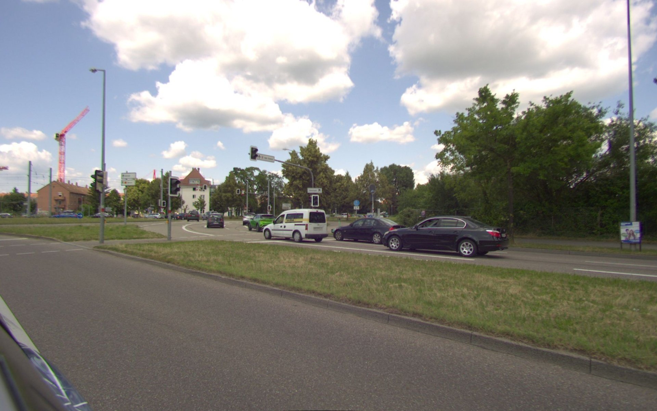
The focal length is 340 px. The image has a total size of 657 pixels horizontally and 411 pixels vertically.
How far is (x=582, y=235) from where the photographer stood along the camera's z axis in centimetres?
1932

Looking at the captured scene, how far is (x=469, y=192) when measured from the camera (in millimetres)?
22955

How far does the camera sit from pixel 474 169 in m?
18.4

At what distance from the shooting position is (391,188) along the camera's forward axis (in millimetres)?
50773

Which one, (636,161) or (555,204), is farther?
(555,204)

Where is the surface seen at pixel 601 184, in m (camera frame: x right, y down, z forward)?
(15.93, -1.09, 19.57)

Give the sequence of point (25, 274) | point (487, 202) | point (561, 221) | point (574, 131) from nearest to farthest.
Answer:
point (25, 274), point (574, 131), point (561, 221), point (487, 202)

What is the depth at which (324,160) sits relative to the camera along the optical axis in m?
42.0

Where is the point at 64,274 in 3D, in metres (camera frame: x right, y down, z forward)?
(-6.04, 1.60, 7.98)

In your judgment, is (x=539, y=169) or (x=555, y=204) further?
(x=555, y=204)

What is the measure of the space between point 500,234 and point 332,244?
8.49m

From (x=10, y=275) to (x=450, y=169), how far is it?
22.9 meters

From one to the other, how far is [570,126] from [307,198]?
28.2 meters

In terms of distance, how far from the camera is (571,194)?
2041 cm

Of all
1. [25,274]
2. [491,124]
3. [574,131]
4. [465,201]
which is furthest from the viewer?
[465,201]

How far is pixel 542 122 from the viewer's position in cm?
1576

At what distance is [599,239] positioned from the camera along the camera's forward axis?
1855cm

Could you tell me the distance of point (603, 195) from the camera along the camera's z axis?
1887 centimetres

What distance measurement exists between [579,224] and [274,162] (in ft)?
64.6

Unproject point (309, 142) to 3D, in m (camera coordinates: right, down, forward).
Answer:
(-1.70, -7.46, 42.22)

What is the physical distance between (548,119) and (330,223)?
11205mm

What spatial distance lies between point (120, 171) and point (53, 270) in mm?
26706
